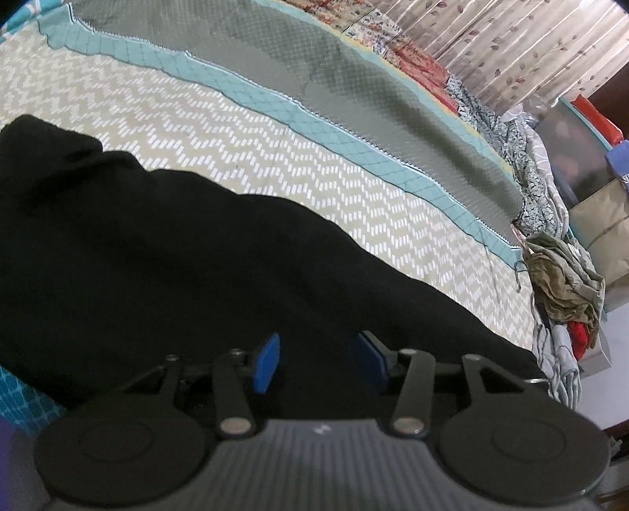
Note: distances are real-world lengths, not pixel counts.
How far is the point at (503, 133) to the point at (301, 78)? Answer: 35.8in.
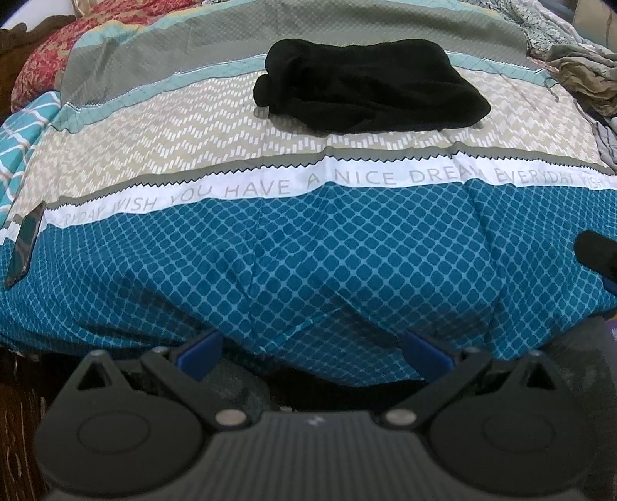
How far is the point at (108, 295) to the point at (313, 66)? Answer: 11.8in.
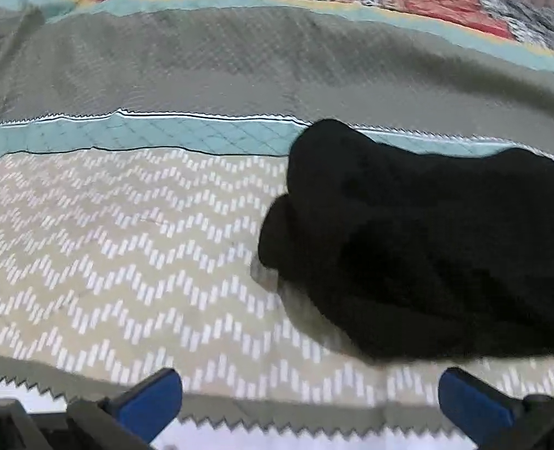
How far is the point at (421, 429) to the patterned bedspread at (86, 251)? Answer: 10.5in.
